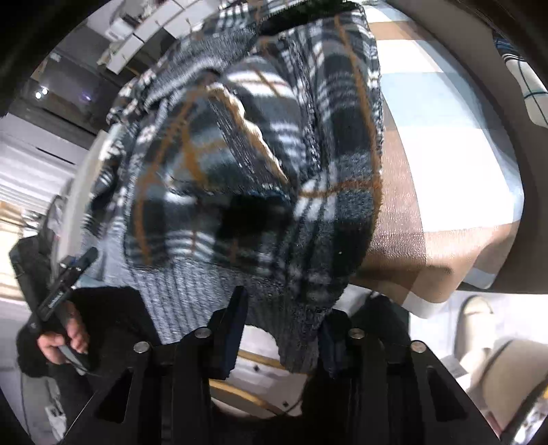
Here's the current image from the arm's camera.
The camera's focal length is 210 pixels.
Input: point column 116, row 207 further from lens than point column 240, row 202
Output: yes
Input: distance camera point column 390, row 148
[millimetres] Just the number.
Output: 103
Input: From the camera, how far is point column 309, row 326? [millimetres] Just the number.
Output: 93
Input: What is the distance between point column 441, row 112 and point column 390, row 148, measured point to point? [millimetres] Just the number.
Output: 53
